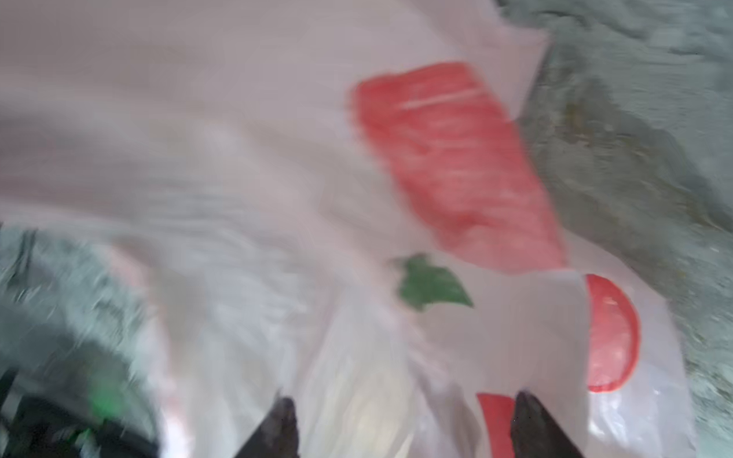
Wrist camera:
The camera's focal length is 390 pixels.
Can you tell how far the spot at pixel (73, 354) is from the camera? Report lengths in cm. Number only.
45.4

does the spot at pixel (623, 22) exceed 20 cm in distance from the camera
yes

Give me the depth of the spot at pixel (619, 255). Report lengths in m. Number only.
0.258

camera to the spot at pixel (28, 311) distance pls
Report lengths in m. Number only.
0.489

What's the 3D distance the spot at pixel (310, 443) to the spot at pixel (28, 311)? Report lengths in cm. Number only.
38.8

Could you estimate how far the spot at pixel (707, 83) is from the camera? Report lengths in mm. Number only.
243

